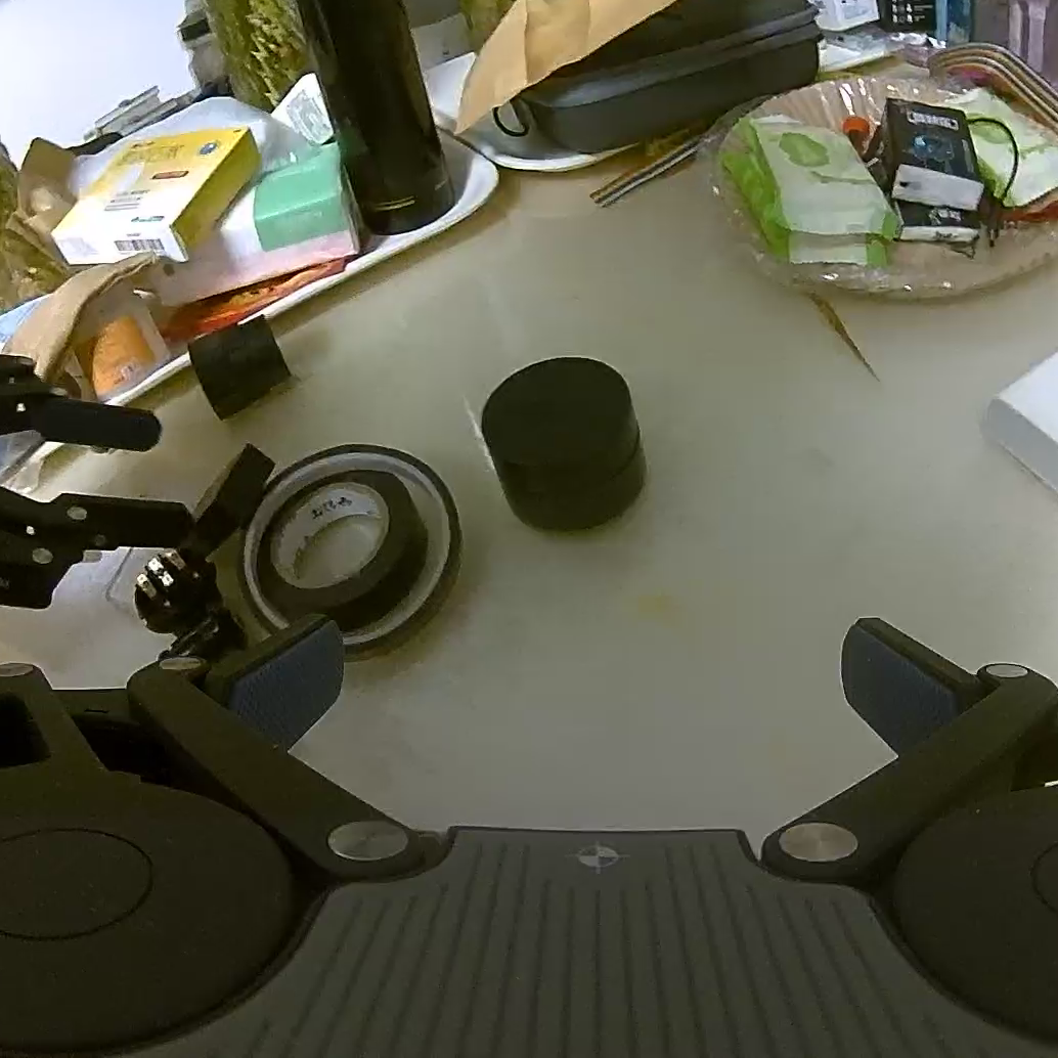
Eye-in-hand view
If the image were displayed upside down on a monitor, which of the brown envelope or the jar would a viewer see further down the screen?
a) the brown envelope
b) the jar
a) the brown envelope
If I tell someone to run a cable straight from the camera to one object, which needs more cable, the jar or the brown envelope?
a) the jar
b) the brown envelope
b) the brown envelope
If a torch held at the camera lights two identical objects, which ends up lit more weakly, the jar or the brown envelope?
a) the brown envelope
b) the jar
a) the brown envelope
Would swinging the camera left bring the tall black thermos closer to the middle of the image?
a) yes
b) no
a) yes
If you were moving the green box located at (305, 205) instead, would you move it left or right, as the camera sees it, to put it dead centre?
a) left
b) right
b) right
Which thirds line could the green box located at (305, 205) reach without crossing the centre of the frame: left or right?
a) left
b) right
a) left
